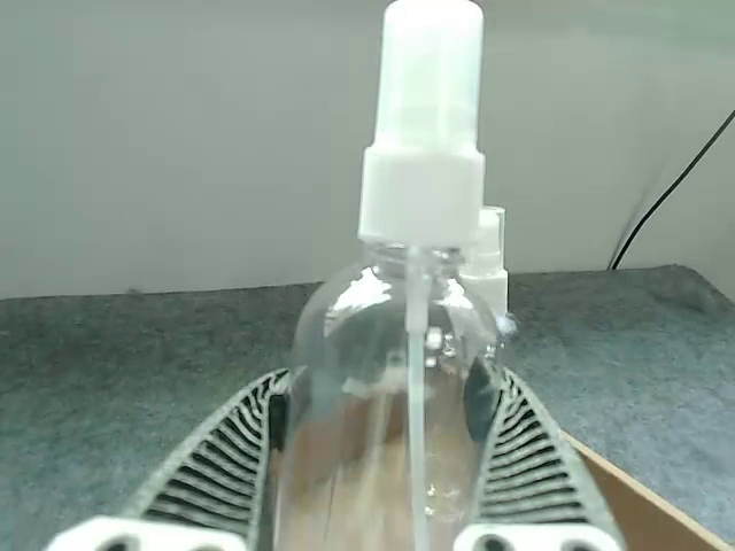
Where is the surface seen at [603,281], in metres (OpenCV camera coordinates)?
(0.205, 0.005, 0.478)

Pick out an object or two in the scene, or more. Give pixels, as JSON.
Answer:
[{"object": "capped bottle", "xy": [379, 344]}]

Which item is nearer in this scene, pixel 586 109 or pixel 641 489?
pixel 641 489

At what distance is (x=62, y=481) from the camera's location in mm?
248

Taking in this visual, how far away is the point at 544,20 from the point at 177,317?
1.093ft

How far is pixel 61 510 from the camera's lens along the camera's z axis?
23.5cm

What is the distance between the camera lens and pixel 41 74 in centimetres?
31.4

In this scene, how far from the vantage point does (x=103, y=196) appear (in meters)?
0.359

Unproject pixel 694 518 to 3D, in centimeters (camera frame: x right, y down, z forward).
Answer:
(15.8, 12.3, 26.1)

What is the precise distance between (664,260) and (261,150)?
39.2 cm

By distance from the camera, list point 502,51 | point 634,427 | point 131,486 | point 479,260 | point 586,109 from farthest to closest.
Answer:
point 586,109, point 502,51, point 634,427, point 131,486, point 479,260

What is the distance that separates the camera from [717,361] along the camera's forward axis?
38.4cm

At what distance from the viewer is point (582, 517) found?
0.270 feet

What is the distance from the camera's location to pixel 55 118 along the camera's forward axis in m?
0.328

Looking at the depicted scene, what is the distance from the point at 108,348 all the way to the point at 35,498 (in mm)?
113

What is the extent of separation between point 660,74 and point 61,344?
47.1 centimetres

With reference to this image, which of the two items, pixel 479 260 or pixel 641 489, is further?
pixel 641 489

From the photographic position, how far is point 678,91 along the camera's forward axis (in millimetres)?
411
